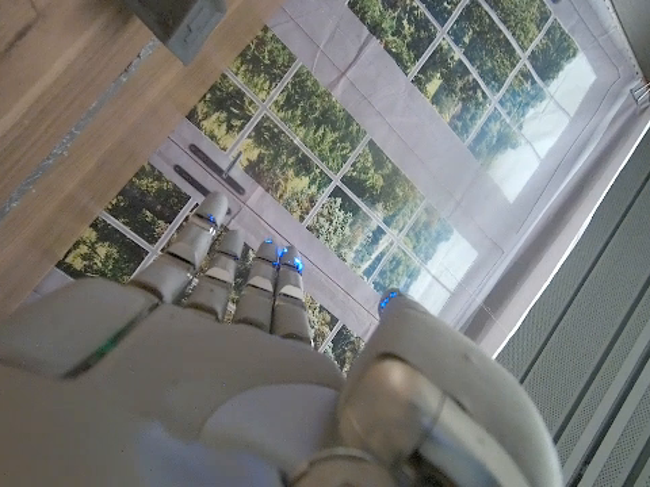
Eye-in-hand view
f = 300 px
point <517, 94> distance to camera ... 78.5 centimetres
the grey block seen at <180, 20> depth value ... 19.3 centimetres
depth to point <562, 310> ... 140.0 centimetres
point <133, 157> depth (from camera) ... 44.3 centimetres
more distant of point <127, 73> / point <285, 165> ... Point <285, 165>
